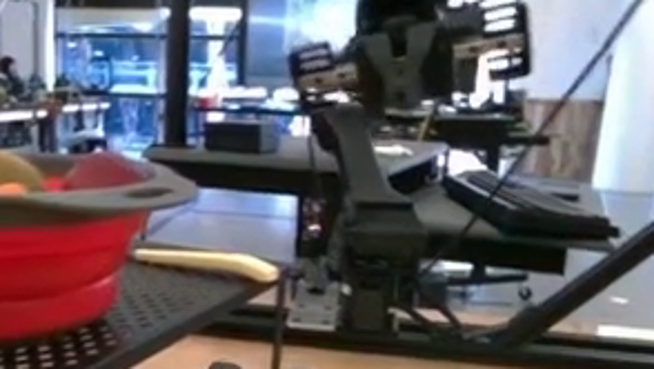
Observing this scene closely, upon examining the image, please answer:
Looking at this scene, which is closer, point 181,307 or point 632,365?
point 181,307

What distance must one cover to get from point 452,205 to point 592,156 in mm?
3940

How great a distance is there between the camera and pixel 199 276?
0.482 meters

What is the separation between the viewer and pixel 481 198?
1260mm

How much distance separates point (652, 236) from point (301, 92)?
375 mm

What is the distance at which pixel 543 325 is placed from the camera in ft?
2.500

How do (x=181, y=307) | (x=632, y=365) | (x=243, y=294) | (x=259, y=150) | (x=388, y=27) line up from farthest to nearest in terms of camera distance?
(x=259, y=150) > (x=632, y=365) > (x=388, y=27) > (x=243, y=294) > (x=181, y=307)

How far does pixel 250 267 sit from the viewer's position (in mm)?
485

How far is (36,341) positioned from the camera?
324 millimetres

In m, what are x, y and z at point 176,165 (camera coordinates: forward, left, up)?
(1.384, 0.292, 0.037)

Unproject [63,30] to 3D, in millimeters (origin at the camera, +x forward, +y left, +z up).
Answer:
(4772, 1777, 1048)

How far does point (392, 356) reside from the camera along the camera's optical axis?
29.74 inches

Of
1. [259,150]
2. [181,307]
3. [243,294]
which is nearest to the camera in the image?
[181,307]

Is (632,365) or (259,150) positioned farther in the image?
(259,150)

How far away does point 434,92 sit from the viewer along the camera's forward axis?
590 millimetres

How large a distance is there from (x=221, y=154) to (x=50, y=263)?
108.2cm

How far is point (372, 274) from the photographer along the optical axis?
773 millimetres

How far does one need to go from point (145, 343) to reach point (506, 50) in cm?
37.6

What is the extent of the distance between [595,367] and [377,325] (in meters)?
0.217

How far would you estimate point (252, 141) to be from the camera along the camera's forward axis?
1.373 metres

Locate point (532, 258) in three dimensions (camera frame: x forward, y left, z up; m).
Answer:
(1.175, -0.311, -0.119)

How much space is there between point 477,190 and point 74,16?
4196 millimetres

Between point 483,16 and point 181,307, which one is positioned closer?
point 181,307
